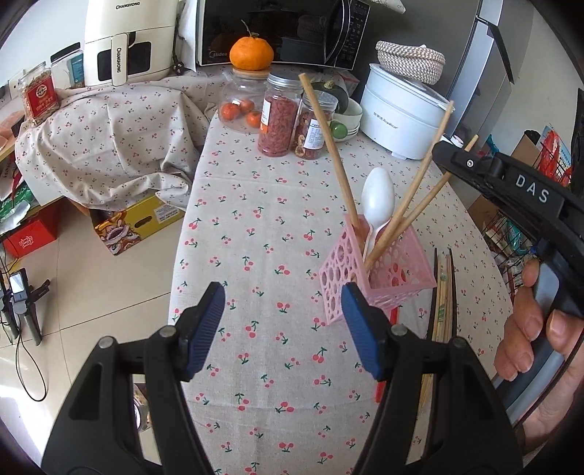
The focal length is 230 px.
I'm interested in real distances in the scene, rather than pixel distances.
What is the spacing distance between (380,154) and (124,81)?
579mm

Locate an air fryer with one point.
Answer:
(128, 40)

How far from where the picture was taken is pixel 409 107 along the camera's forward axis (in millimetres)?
361

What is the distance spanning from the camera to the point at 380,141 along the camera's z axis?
457 mm

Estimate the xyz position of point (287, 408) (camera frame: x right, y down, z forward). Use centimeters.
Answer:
(0.5, 16.9, 16.3)

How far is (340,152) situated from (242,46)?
286 millimetres

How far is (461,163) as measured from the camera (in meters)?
0.110

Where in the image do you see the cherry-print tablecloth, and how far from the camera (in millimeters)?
(263,234), 284 millimeters

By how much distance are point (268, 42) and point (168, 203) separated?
0.482 m

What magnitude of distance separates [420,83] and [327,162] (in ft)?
1.069

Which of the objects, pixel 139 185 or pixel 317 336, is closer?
pixel 317 336

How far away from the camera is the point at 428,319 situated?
0.782 feet

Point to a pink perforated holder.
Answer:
[380, 270]

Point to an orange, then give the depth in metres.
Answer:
(252,53), 0.301 metres

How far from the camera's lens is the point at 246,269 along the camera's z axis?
251mm

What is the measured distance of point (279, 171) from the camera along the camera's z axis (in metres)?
0.359

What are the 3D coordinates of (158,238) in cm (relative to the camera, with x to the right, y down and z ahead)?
(-36.5, 2.6, 59.5)

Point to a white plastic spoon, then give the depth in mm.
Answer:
[378, 197], 175 mm

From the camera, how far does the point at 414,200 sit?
38.6 cm

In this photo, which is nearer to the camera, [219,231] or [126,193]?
[219,231]

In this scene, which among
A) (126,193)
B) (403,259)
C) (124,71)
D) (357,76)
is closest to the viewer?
(403,259)

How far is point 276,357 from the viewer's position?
0.642ft
